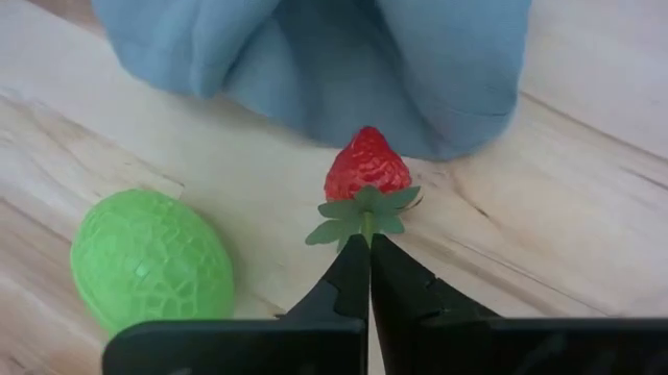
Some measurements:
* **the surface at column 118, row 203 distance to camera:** 12 cm
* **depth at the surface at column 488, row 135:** 12 cm
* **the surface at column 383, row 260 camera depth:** 8 cm
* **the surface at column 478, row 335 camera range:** 4 cm
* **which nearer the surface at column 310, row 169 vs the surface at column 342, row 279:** the surface at column 342, row 279
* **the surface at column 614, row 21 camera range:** 13 cm
